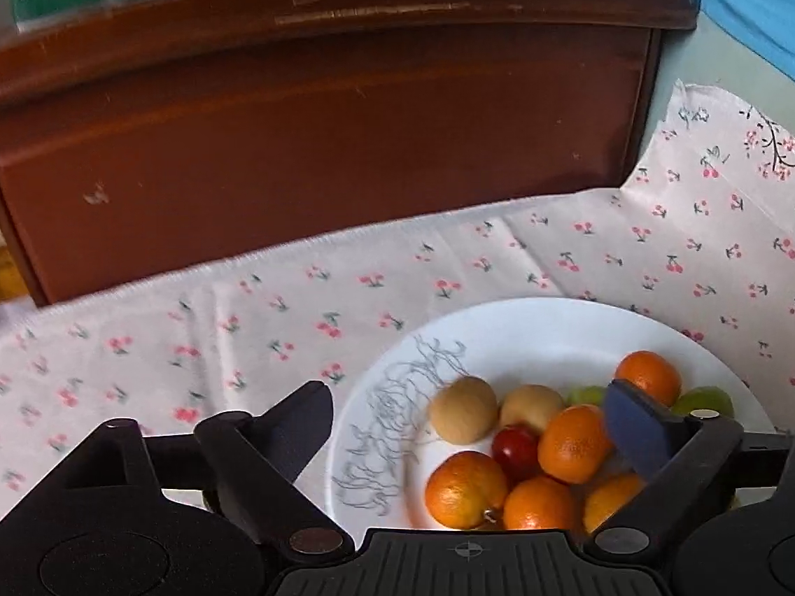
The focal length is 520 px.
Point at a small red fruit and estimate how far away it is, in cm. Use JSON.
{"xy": [514, 446], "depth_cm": 19.5}
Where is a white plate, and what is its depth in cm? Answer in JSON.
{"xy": [539, 331], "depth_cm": 27.1}
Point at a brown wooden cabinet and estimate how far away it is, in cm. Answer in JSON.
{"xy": [329, 128], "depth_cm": 28.1}
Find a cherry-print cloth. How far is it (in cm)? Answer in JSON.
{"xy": [119, 338], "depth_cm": 24.6}
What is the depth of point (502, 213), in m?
0.362
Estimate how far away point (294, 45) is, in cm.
24.1
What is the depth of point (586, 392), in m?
0.221
